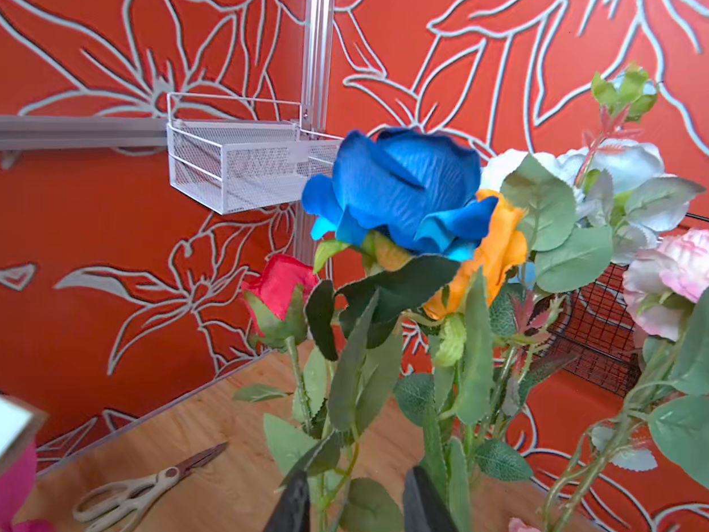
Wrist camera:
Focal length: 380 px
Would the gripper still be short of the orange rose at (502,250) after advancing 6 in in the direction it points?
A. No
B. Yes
A.
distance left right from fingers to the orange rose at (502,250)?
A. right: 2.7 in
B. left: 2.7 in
A.
